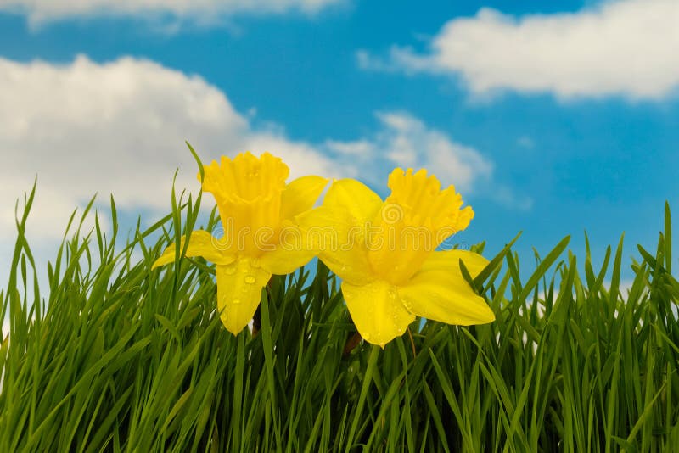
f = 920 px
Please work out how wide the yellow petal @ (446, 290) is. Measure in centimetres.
approximately 3.1 centimeters
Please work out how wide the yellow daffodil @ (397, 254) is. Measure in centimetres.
approximately 8.5 centimeters
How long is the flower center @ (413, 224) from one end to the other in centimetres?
approximately 4.8 centimeters
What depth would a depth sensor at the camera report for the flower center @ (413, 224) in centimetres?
approximately 40.2 centimeters
